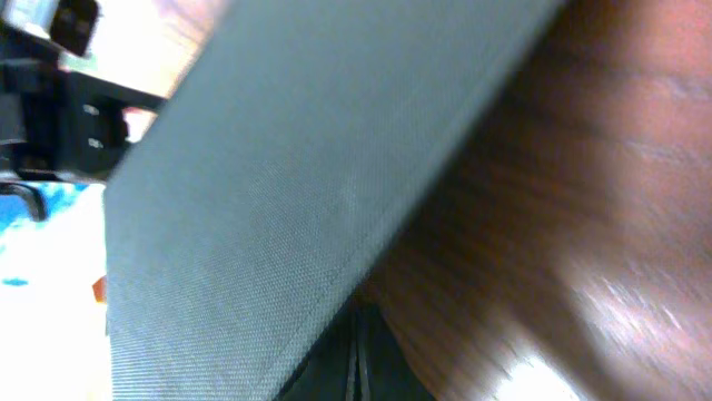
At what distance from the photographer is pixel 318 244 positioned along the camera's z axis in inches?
3.36

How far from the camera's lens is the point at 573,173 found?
0.079m

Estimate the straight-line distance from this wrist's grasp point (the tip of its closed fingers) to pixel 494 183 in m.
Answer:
0.054

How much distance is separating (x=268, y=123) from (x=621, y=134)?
10.1 cm

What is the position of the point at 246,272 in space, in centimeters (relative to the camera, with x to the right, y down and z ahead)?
(-2.8, 2.0, 9.6)

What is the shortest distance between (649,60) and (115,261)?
18.4 centimetres

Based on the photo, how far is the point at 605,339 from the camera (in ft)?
0.243

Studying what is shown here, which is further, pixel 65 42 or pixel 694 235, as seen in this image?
pixel 65 42

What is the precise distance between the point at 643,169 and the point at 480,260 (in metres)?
0.043

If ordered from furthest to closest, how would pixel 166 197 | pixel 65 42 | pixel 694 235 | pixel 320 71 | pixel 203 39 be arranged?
pixel 203 39 > pixel 65 42 > pixel 166 197 > pixel 320 71 > pixel 694 235

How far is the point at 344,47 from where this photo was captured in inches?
4.58

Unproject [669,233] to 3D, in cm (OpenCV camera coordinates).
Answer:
(5.9, 0.6, 6.6)

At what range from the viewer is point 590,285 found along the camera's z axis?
77 mm

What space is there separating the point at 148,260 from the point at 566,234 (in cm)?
13.5

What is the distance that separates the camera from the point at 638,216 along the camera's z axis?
0.229 feet

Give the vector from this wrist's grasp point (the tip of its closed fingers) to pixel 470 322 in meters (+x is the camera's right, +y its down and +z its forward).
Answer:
(0.033, 0.000, 0.006)

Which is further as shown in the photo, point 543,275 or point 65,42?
point 65,42

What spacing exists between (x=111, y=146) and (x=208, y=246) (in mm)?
171

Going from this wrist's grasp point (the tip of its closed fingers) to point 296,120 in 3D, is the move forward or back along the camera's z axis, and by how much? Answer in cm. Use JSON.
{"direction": "forward", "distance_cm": 2.2}

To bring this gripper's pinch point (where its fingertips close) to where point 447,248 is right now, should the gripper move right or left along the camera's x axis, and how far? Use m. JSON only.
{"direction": "right", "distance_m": 0.029}

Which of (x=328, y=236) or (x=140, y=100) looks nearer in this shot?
(x=328, y=236)

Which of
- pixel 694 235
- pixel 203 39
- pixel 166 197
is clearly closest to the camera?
pixel 694 235

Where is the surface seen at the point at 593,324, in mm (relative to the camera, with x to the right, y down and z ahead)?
(51, 27, 76)

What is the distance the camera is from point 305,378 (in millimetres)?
62

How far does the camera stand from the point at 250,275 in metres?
0.094

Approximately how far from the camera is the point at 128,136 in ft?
0.822

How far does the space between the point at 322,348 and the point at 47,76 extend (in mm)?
243
